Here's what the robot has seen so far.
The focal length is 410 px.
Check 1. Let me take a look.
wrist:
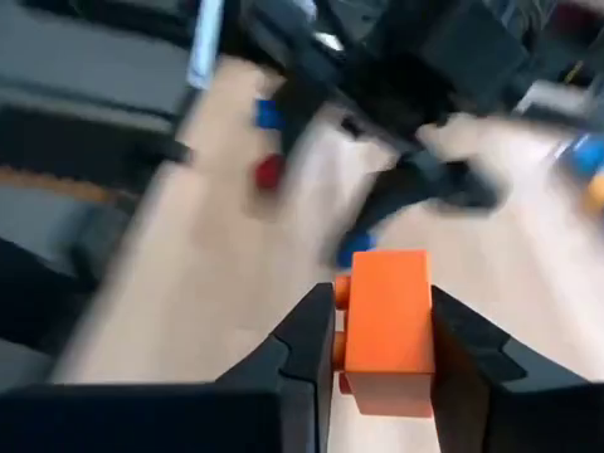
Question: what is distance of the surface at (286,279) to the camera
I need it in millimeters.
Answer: approx. 358 millimeters

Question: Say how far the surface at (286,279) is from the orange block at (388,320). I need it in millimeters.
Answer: approx. 274 millimeters

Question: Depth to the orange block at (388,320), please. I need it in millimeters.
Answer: approx. 87 millimeters

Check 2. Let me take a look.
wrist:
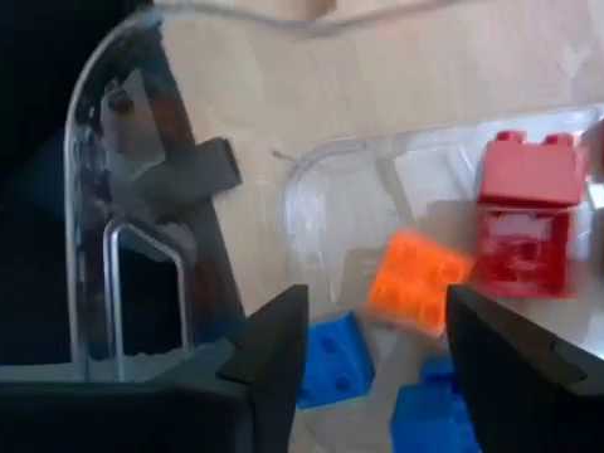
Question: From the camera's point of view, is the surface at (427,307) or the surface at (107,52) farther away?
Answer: the surface at (107,52)

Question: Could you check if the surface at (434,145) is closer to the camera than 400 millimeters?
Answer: yes

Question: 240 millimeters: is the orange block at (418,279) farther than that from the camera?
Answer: no

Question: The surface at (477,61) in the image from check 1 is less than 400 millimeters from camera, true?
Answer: yes

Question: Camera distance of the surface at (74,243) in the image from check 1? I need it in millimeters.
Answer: approx. 285 millimeters

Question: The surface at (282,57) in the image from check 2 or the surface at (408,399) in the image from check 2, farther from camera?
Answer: the surface at (282,57) in the image from check 2

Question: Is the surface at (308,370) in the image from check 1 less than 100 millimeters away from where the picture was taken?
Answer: yes

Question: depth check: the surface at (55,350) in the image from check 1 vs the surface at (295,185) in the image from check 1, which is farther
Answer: the surface at (295,185) in the image from check 1

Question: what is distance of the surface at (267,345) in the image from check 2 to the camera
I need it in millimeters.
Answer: approx. 71 millimeters

